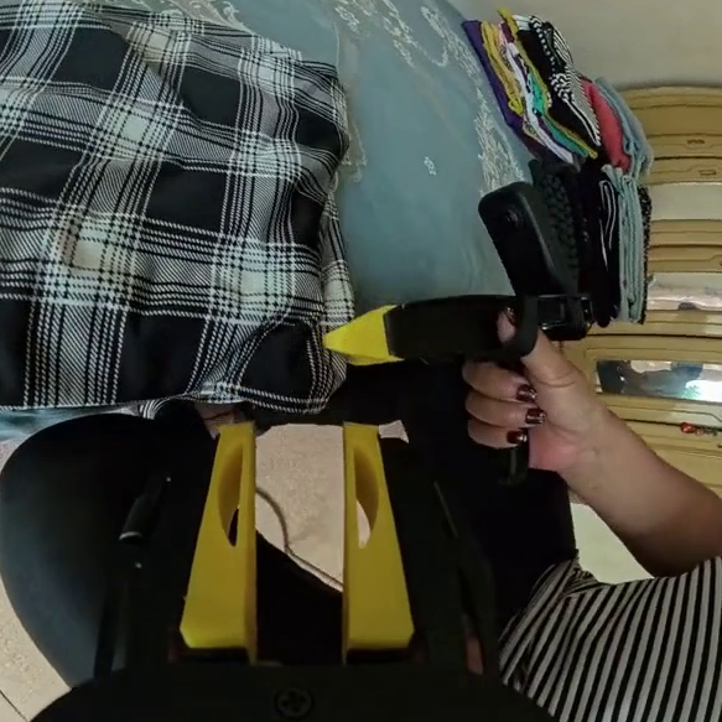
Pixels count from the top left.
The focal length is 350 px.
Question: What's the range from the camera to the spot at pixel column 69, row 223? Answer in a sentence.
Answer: Its depth is about 12.5 cm.

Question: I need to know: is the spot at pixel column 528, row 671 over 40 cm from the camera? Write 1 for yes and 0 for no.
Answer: 0

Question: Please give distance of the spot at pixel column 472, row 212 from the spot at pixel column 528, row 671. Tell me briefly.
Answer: Looks like 60.4 cm.

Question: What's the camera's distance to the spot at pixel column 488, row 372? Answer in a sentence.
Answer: It's roughly 20.9 cm from the lens.

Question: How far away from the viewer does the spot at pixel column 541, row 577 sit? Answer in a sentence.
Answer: I'd say 31.5 cm.

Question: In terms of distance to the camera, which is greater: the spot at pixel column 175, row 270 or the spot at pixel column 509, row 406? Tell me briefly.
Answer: The spot at pixel column 509, row 406, by depth.

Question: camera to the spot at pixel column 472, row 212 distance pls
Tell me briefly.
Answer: Somewhere near 54.8 cm.

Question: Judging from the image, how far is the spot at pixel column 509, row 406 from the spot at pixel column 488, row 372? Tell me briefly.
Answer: roughly 2.5 cm

